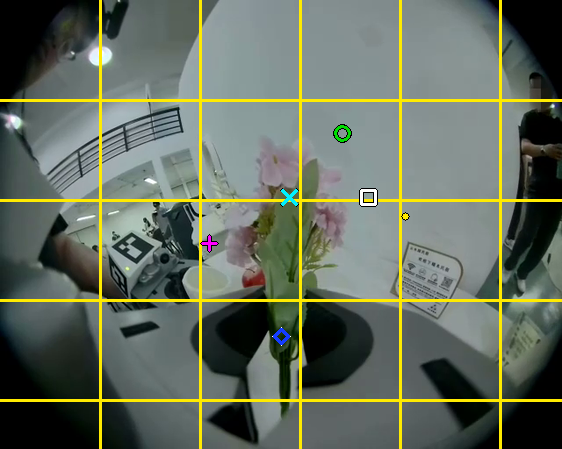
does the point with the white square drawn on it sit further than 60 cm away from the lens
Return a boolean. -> False
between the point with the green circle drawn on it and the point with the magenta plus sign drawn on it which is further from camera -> point with the magenta plus sign drawn on it
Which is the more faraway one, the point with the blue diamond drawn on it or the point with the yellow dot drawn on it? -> point with the yellow dot drawn on it
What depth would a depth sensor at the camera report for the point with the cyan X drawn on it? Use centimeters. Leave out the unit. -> 8.7
